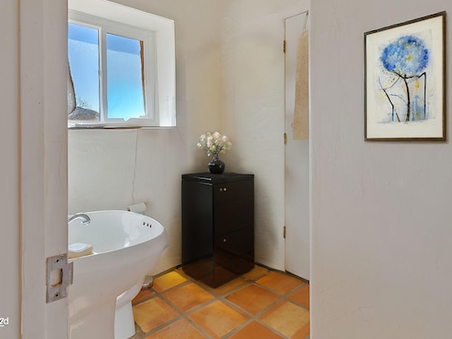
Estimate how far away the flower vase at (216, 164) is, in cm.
241.6
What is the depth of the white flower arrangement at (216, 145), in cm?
241.4
